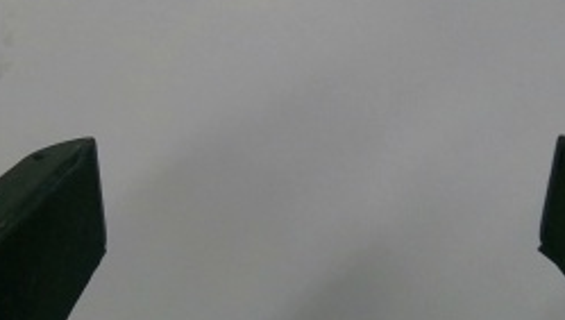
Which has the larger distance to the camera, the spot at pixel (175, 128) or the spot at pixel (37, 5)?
The spot at pixel (37, 5).
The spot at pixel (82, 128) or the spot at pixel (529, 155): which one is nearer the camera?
The spot at pixel (529, 155).
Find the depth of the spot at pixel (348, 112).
About 0.183 m.
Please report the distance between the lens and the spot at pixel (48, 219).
About 0.075 m.
